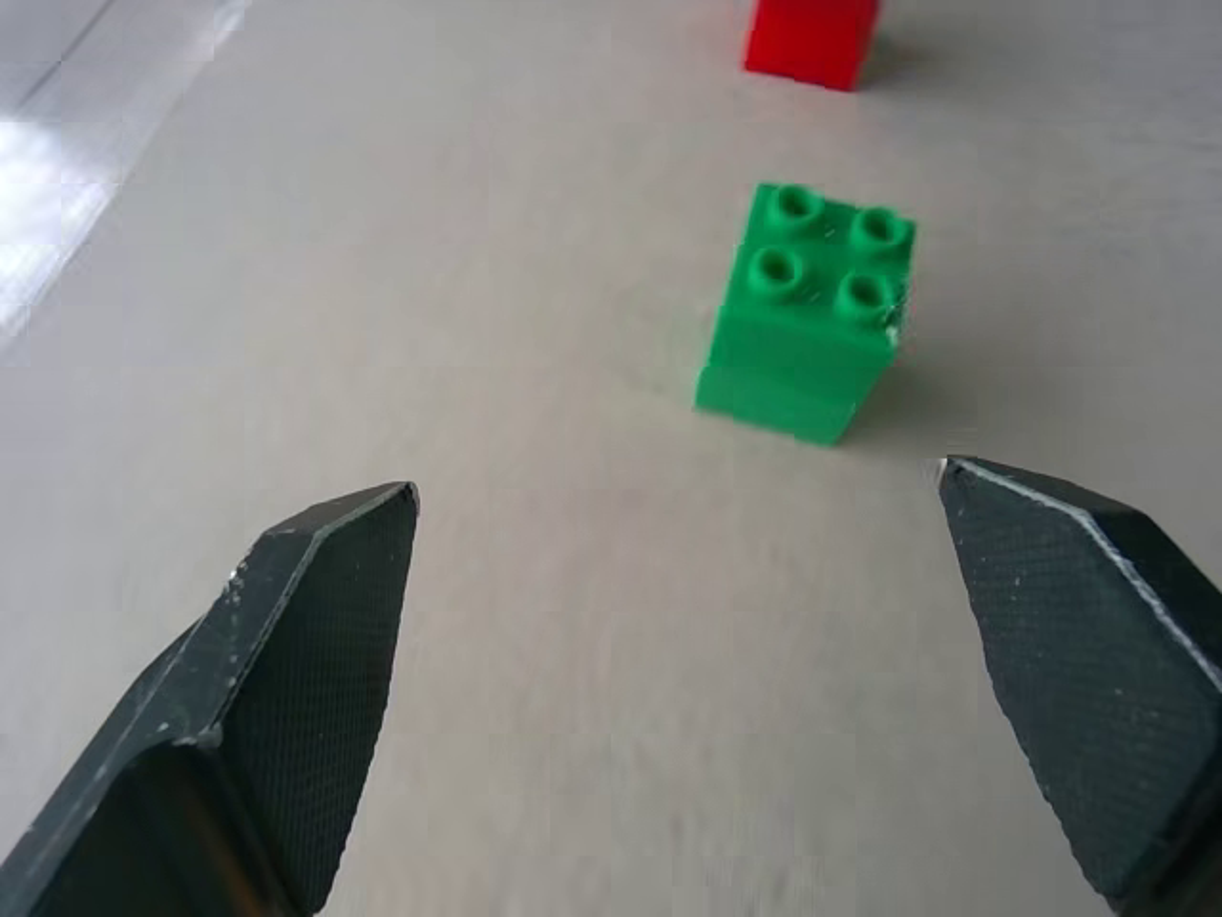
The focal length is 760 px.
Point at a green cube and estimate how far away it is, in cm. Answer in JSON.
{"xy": [806, 316], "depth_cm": 13.2}
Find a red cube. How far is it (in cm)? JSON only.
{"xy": [812, 39], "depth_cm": 19.4}
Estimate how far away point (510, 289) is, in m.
0.17
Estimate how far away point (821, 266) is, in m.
0.14
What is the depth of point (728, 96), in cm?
20.3
